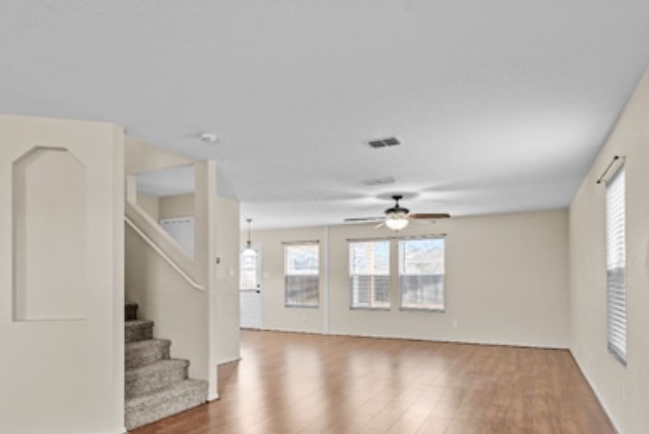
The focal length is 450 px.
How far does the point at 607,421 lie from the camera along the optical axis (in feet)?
12.7

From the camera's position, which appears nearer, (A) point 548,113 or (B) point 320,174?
(A) point 548,113

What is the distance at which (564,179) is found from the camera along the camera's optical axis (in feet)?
18.9

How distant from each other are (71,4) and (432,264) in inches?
313

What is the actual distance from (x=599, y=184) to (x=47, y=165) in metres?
4.93

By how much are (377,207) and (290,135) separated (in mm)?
3986

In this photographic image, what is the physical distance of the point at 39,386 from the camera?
306 centimetres

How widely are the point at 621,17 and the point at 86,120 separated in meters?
3.41

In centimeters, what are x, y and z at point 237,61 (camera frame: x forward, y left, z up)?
(260, 50, 86)

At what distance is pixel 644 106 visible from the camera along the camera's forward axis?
2.94 metres

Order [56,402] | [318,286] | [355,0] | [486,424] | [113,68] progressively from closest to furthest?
[355,0] → [113,68] → [56,402] → [486,424] → [318,286]

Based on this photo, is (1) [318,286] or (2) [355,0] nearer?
(2) [355,0]

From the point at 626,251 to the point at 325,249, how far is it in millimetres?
6911

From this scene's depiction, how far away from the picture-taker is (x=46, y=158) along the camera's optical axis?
3.40 metres

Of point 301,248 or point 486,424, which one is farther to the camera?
point 301,248

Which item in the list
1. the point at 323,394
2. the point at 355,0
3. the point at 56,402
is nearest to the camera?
the point at 355,0

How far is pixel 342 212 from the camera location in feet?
26.5

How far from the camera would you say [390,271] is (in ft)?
30.6

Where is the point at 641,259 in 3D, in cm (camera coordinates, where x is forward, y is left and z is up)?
(292, -192, -29)

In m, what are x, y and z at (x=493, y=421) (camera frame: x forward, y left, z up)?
(3.83, -1.46, -1.79)

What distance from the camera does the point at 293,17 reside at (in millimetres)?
2203

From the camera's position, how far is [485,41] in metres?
2.50

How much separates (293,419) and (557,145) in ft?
11.3
